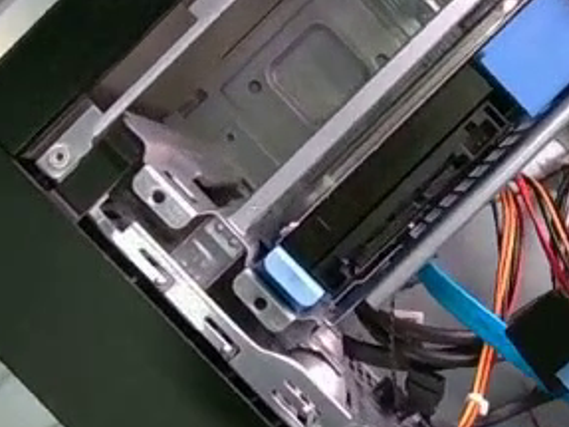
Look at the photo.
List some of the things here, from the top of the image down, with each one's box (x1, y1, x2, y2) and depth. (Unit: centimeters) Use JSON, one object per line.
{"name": "black cable", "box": [357, 304, 482, 352], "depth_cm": 28.6}
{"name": "black cable", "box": [343, 336, 478, 371], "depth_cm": 28.9}

